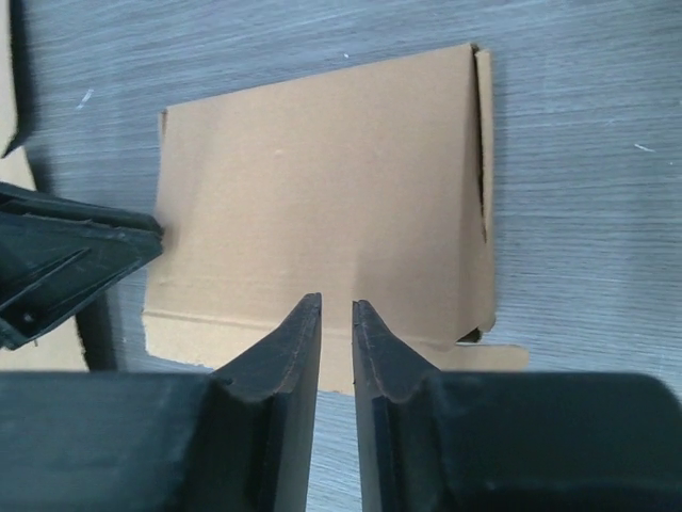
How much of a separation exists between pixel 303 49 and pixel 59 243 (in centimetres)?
17.8

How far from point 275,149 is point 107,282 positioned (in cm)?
11.7

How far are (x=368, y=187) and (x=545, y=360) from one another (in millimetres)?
131

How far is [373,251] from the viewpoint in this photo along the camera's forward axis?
18.3 cm

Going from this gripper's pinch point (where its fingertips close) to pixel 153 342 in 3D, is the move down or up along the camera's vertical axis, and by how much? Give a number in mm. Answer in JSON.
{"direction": "down", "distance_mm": 34}

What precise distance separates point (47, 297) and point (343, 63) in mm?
209

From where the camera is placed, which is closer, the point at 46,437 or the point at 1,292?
the point at 46,437

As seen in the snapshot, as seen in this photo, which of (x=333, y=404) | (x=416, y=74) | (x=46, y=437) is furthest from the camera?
(x=333, y=404)

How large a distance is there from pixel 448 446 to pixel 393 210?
0.498 feet

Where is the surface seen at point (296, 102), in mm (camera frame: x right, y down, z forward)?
(-24, -80, 218)

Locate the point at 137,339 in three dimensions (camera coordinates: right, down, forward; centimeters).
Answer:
(-16.6, 6.8, 33.7)

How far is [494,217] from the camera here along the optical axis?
0.729 ft

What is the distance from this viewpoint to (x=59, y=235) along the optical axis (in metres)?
0.20

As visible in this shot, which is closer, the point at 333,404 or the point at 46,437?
the point at 46,437

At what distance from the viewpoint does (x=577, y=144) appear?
0.20 metres

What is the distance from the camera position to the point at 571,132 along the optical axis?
8.07 inches

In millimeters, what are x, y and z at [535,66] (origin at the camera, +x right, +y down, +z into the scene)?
(98, -95, 209)

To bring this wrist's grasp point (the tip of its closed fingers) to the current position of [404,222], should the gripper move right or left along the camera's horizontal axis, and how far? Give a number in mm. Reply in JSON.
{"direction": "right", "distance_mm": 29}

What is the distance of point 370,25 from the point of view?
0.793 feet

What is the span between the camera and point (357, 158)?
0.641 feet

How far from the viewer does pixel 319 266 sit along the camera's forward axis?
0.645 ft

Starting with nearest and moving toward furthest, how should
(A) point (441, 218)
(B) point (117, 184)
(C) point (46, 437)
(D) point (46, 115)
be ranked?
(C) point (46, 437) → (A) point (441, 218) → (B) point (117, 184) → (D) point (46, 115)

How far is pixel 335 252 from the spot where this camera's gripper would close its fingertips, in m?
0.05

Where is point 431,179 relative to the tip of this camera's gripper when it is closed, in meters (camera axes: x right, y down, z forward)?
(0.040, -0.050, 0.026)

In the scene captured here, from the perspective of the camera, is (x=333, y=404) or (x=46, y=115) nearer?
(x=333, y=404)

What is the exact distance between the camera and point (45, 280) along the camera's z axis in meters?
0.21

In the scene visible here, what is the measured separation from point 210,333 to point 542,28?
23.2 cm
